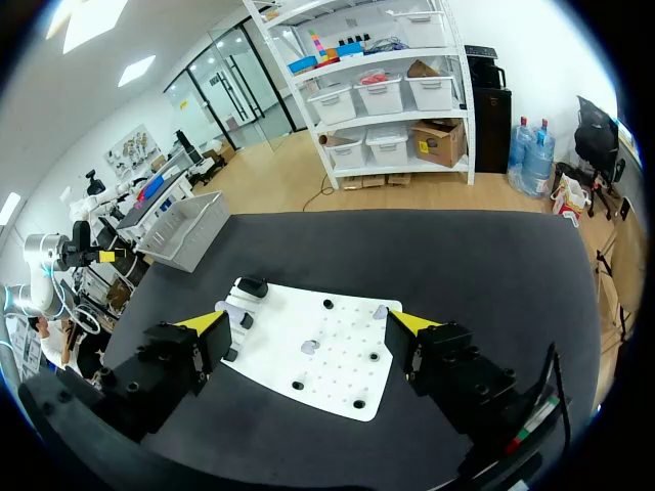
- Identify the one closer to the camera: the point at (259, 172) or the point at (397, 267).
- the point at (397, 267)
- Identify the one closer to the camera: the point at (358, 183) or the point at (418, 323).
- the point at (418, 323)
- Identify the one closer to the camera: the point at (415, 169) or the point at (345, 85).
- the point at (345, 85)
